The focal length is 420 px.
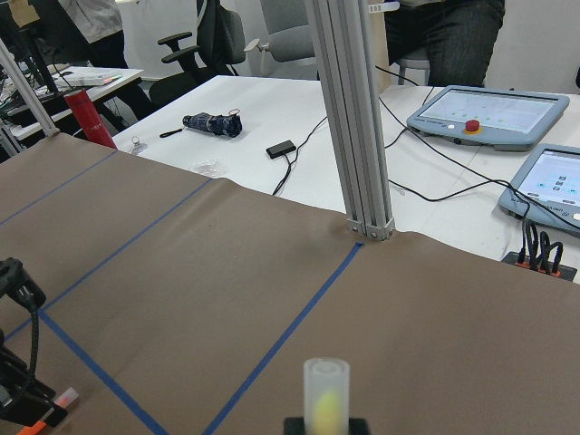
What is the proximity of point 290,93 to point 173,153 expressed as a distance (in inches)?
17.63

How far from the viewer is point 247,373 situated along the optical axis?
501 mm

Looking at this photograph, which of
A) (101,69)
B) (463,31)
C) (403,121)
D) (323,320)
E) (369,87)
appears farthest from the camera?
(101,69)

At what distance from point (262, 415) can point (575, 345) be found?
0.337 metres

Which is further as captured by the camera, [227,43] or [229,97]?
[227,43]

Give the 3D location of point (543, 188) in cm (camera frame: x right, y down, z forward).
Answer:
(44.5, -4.9, 73.3)

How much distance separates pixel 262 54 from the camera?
261.5 centimetres

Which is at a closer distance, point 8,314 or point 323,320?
point 323,320

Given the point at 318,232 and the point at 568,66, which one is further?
the point at 568,66

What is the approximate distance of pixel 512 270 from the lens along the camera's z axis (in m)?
0.522

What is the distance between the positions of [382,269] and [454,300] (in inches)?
4.02

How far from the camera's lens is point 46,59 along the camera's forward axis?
2.084 m

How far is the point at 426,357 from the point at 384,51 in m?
0.994

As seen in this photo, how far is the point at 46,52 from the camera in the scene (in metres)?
2.053

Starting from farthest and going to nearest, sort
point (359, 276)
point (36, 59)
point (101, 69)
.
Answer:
point (101, 69), point (36, 59), point (359, 276)

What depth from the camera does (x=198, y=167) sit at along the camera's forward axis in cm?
117.5

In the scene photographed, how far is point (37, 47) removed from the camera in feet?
6.444

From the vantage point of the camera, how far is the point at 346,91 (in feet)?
1.600

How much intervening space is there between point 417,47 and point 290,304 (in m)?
1.249

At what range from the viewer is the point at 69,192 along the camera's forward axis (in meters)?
1.005

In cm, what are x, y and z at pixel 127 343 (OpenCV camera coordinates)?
(-22.8, 17.9, 58.5)

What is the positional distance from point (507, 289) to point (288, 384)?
0.935 feet

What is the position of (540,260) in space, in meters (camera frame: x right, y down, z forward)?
(0.349, 0.062, 0.581)
